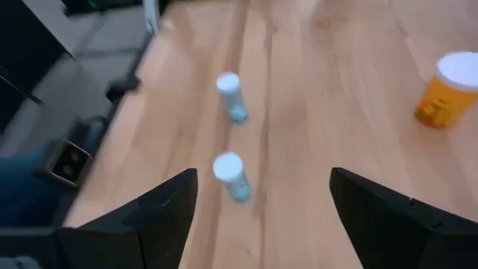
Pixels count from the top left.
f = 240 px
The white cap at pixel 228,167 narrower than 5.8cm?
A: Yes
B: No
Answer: A
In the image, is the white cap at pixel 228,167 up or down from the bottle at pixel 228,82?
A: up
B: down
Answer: B
